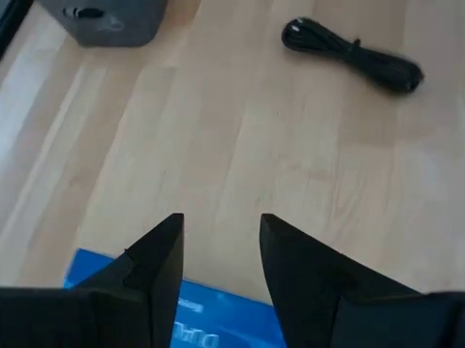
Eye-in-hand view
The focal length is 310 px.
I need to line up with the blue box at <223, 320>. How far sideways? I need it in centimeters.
Right 1.1 centimeters

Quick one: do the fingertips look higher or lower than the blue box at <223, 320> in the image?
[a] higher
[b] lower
[a]

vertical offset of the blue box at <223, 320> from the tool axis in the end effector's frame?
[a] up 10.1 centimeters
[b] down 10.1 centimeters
[b]

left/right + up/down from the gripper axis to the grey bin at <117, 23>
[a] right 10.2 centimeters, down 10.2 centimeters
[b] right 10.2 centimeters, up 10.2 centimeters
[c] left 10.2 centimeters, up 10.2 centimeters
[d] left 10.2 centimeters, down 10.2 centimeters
[c]

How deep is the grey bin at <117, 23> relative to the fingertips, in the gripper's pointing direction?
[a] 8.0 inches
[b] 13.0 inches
[b]

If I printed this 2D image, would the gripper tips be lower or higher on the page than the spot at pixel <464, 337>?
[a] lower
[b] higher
[b]

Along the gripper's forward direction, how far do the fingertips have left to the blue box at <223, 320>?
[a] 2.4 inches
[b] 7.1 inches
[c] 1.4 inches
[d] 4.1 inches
[a]

